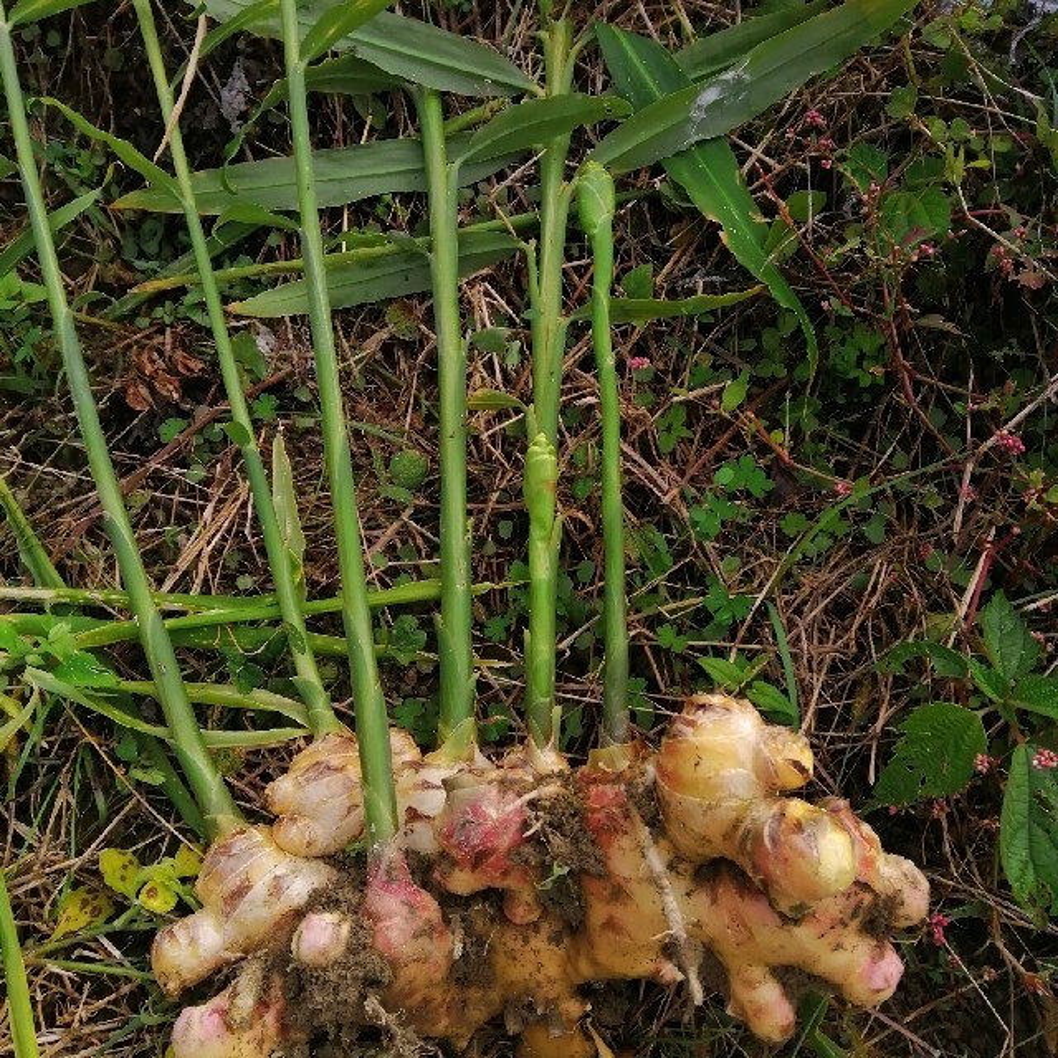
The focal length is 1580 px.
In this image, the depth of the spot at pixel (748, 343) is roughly 0.613 m.
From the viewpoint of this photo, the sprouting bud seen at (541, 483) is 0.532 m away.
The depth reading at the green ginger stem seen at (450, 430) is 0.544 m.
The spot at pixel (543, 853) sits 0.506 m from the camera.
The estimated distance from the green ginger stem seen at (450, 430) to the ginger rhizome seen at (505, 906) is 0.161 m.
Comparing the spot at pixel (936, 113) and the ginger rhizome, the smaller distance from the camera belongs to the ginger rhizome.
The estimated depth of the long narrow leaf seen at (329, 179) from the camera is 0.589 m.
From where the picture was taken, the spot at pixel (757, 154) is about 0.605 m away.
